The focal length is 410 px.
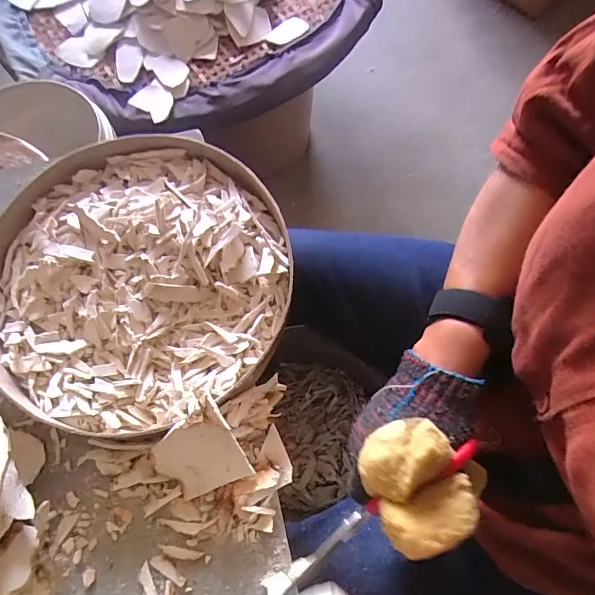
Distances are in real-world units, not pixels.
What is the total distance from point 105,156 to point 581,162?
430 mm

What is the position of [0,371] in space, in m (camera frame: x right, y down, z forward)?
(-0.280, 0.070, 0.367)

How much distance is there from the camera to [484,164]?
1.06 metres

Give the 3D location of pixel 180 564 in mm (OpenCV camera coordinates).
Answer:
(-100, 230, 332)

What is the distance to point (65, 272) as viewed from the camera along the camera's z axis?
0.40 m

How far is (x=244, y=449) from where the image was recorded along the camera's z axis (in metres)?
0.36

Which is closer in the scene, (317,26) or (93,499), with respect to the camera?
(93,499)

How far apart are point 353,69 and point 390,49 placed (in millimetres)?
164

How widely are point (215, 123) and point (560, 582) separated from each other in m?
0.82

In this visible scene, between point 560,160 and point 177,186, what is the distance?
1.112 ft

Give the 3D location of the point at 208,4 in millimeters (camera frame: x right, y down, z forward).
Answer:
(-172, -550, 812)

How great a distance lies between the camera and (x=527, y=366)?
0.895 feet

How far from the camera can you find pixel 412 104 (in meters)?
1.21

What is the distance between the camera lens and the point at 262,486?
0.34 metres

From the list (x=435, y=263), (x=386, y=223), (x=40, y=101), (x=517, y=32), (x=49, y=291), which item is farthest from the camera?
(x=517, y=32)

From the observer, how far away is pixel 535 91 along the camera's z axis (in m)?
0.29

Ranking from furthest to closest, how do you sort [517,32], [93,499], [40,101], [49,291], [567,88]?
[517,32]
[40,101]
[49,291]
[93,499]
[567,88]

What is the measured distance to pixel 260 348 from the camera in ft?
1.27

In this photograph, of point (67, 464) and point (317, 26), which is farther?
point (317, 26)

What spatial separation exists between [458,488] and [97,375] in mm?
316

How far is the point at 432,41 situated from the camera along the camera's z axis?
121.7 centimetres

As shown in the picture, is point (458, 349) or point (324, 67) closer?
point (458, 349)

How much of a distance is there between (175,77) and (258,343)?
2.304 ft
